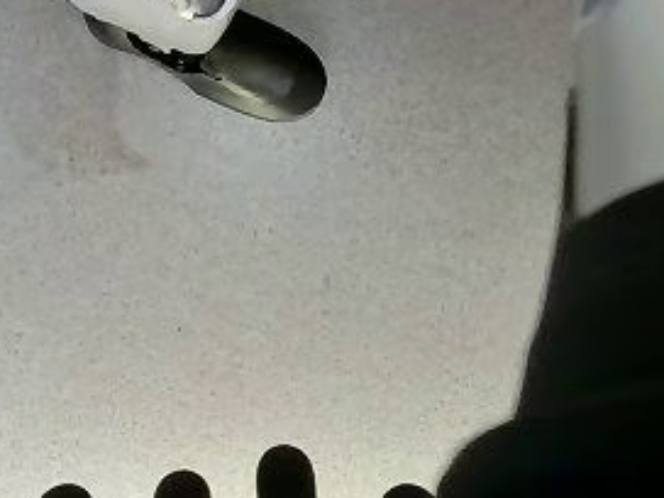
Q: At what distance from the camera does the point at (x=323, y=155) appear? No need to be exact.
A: 52 centimeters
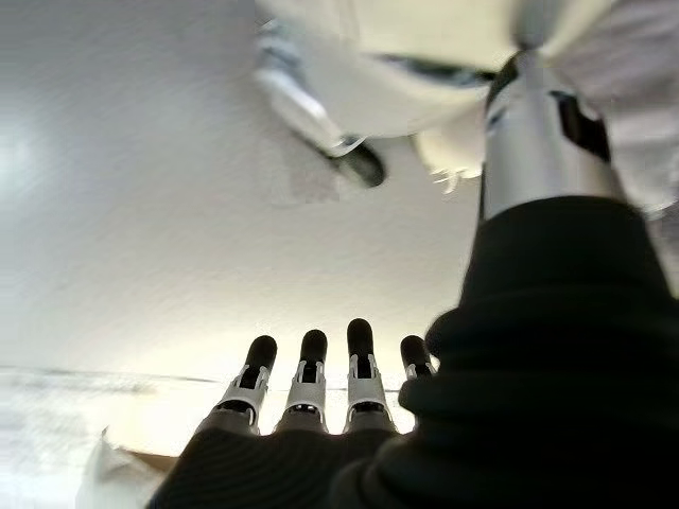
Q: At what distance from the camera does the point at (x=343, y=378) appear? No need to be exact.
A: 60 centimeters
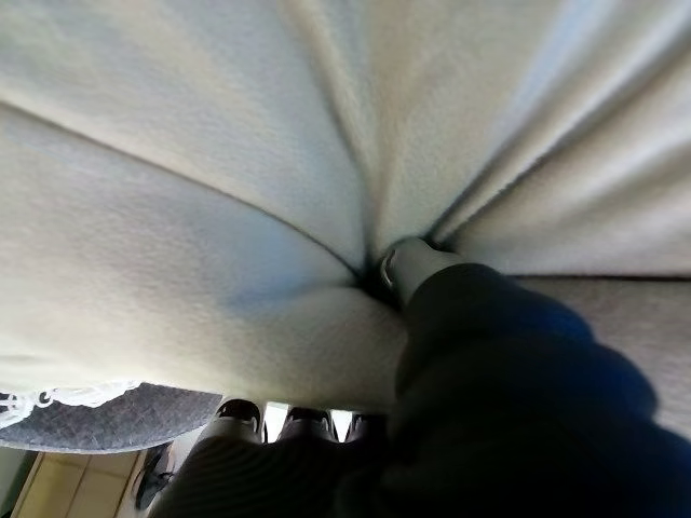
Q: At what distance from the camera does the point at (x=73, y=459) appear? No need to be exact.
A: 101 centimeters
